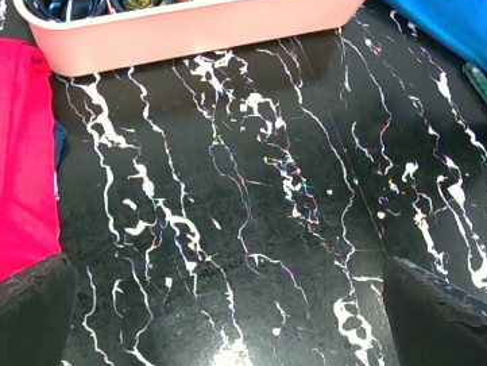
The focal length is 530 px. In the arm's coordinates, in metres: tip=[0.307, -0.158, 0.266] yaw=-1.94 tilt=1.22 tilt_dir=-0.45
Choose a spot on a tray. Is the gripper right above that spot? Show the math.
Tray: at (224, 11)
Going straight down, the gripper lands at: (167, 344)
Gap right in the image: about 0.025 m
Gap up in the image: about 0.240 m
Image right, in the arm's axes = (cos(yaw), sin(yaw)) = (cos(-1.94), sin(-1.94)) = (-0.361, -0.933)
Image up, in the arm's axes = (-sin(yaw), cos(yaw)) = (0.933, -0.361)
Move = gap right * image right + gap up * image up = 0.025 * (-0.361, -0.933) + 0.240 * (0.933, -0.361) = (0.215, -0.110) m
New position = tip + move = (0.307, -0.158) + (0.215, -0.110) = (0.522, -0.268) m
Distance to move = sqrt(0.215^2 + (-0.110)^2) = 0.242 m
Lined up (within 0.02 m)? 0.242 >= 0.02, so no
